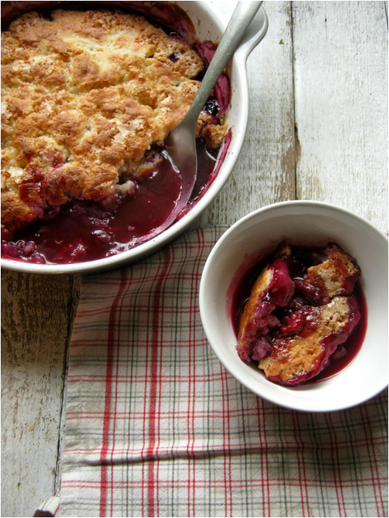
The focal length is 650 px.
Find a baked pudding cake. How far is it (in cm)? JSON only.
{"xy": [300, 312], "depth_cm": 48.9}
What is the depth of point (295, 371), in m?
0.477
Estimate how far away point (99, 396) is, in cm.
53.9
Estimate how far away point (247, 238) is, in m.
0.496
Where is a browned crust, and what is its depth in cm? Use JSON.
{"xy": [307, 344], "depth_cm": 47.9}
